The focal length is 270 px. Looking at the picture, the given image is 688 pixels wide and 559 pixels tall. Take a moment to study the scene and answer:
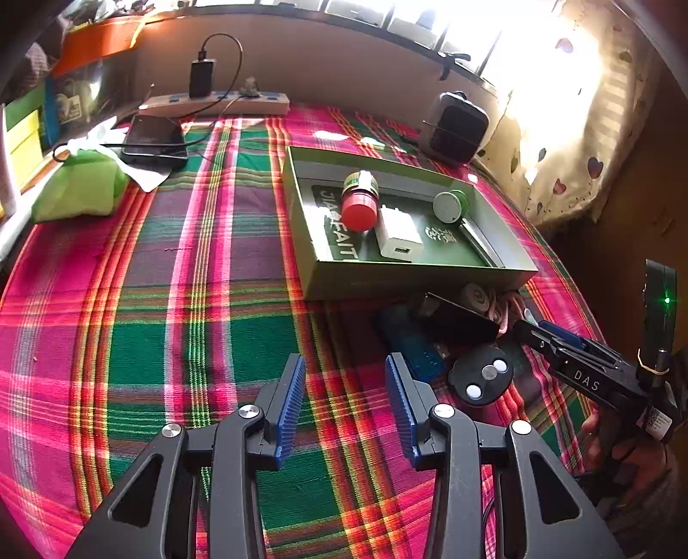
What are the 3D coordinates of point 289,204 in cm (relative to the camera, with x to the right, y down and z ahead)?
(-4.2, -6.9, 19.5)

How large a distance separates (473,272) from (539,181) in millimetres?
604

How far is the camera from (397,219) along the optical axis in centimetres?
20.9

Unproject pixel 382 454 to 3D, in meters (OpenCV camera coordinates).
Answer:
(0.020, 0.085, 0.119)

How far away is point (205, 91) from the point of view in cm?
29.0

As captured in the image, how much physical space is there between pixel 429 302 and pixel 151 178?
0.24 metres

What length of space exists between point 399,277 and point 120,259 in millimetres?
193

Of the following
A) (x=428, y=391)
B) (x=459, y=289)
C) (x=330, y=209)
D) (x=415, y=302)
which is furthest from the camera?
(x=330, y=209)

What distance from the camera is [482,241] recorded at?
0.28 m

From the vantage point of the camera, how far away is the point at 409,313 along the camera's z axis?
0.541 ft

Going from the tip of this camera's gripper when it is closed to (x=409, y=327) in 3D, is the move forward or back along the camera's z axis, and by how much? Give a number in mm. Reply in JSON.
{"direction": "forward", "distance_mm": 27}

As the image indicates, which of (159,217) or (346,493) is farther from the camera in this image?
(159,217)

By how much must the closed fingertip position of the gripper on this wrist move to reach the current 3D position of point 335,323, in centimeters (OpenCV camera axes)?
(-0.4, -1.6, 2.9)

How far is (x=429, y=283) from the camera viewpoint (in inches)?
7.04

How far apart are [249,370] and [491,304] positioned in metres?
0.18

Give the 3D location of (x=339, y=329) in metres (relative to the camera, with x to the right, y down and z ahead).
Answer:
(-0.002, 0.022, 0.158)

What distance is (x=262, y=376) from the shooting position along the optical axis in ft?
0.42

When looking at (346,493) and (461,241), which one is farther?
(461,241)

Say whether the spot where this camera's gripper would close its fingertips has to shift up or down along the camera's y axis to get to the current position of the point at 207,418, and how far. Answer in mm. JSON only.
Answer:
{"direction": "down", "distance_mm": 26}

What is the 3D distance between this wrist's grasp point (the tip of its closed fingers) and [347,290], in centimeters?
4.7

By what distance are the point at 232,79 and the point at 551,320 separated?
2.252 ft

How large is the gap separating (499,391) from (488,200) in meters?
0.38

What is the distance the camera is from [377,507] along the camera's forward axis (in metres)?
0.10

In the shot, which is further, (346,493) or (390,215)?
(390,215)

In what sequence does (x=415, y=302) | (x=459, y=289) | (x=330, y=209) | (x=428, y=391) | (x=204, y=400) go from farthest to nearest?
1. (x=330, y=209)
2. (x=459, y=289)
3. (x=415, y=302)
4. (x=204, y=400)
5. (x=428, y=391)

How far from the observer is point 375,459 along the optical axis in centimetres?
11.7

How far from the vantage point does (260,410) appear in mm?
77
